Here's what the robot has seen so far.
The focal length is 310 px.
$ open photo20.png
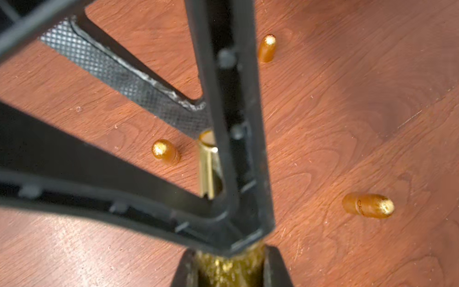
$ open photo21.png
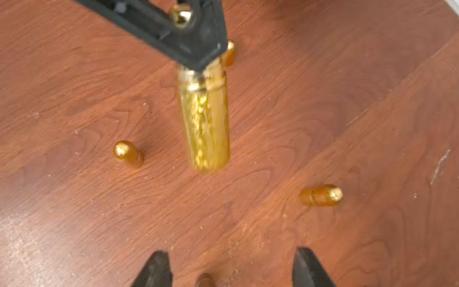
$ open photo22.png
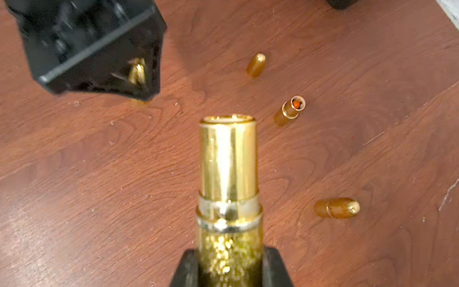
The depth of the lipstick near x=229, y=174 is 3 inches.
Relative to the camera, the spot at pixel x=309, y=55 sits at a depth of 16 inches.
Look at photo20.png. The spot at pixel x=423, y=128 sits 13 inches from the camera.
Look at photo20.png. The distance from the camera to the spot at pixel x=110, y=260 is 13 inches.
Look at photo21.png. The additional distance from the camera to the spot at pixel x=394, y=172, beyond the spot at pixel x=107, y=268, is 2 inches.
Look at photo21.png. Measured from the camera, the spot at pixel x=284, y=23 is 15 inches away.
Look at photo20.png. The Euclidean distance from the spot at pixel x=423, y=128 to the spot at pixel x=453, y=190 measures 3 inches.
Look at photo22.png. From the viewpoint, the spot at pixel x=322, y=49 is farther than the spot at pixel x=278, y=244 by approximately 2 inches.
